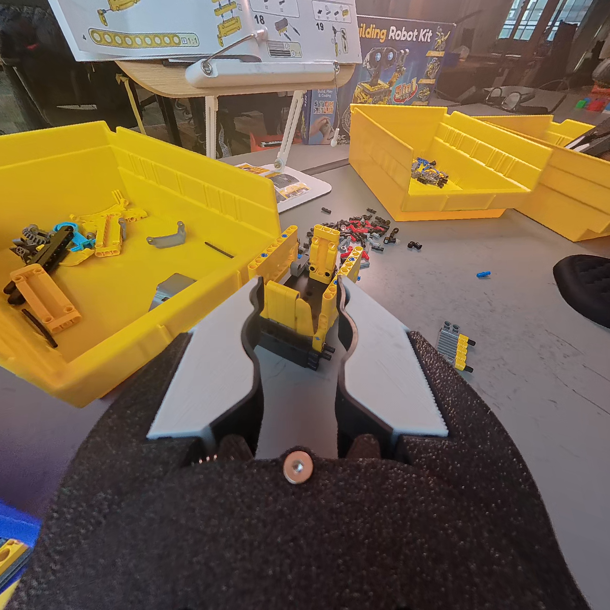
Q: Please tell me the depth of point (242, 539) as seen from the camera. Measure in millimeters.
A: 43 millimeters
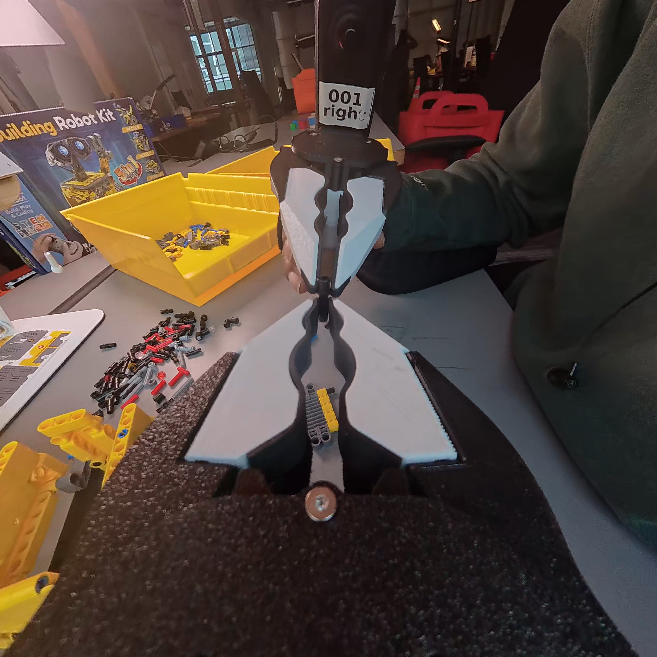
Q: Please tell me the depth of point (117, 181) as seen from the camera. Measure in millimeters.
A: 571 millimeters
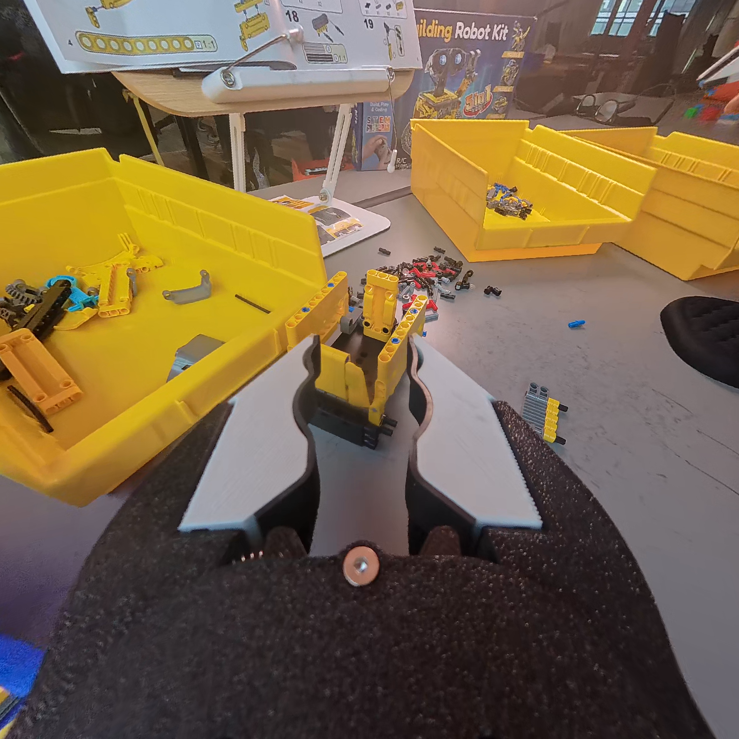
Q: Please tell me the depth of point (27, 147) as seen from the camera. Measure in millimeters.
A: 1672 millimeters
